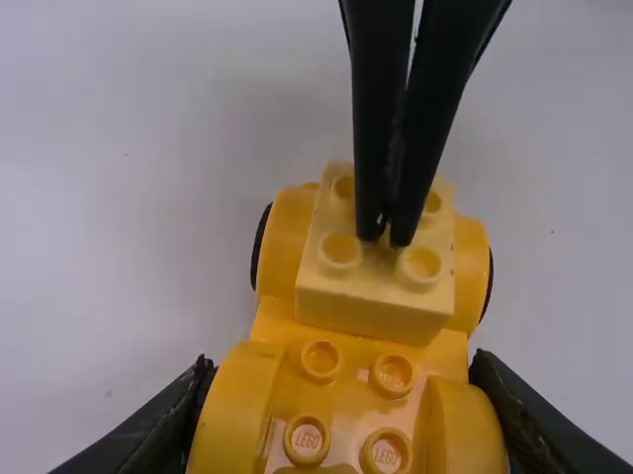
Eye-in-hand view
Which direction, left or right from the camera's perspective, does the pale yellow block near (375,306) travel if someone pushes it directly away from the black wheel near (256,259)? right
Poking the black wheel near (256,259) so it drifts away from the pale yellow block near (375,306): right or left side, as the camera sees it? right
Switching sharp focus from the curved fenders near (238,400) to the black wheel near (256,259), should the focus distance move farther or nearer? farther
